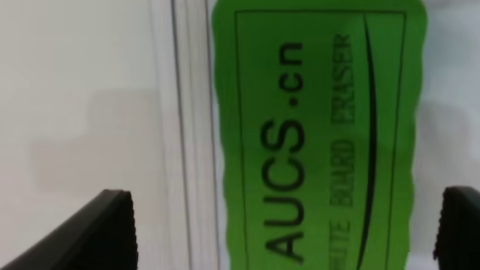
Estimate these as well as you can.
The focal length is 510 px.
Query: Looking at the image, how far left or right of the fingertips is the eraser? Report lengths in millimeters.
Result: right by 10
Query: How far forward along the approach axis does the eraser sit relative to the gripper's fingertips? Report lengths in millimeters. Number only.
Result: 37
